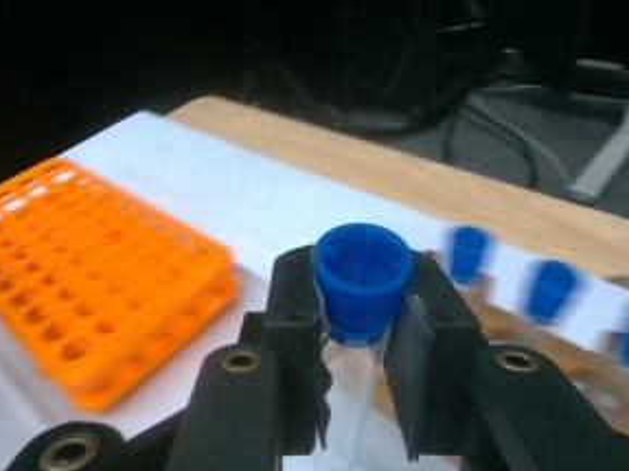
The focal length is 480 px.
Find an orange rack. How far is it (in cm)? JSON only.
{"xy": [79, 285], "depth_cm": 30.2}
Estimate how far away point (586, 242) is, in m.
0.364
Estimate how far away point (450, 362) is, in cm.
7.0
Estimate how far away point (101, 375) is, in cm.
25.7
